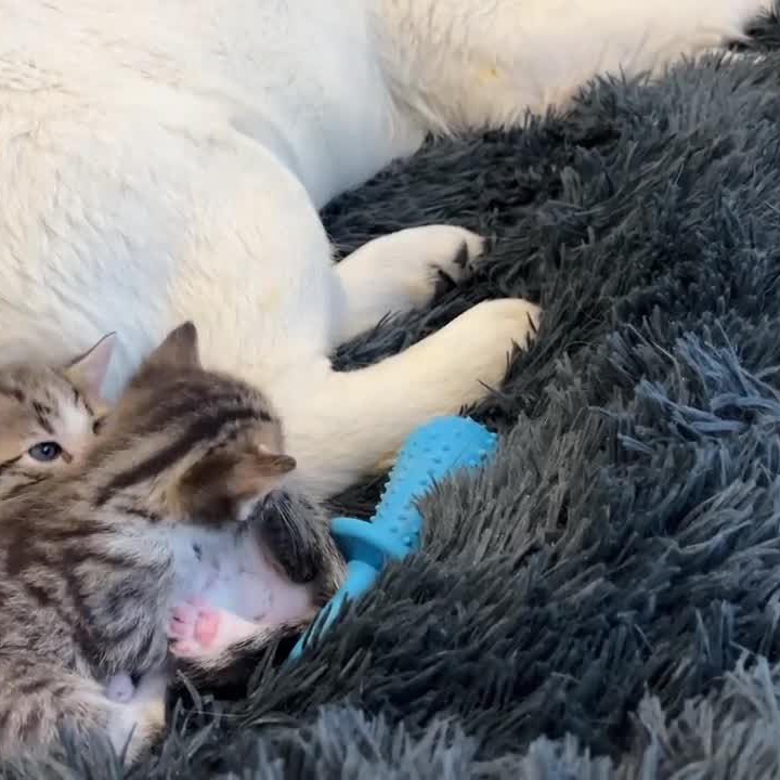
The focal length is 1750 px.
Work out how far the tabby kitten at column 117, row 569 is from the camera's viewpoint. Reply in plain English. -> Close to 64.6cm.
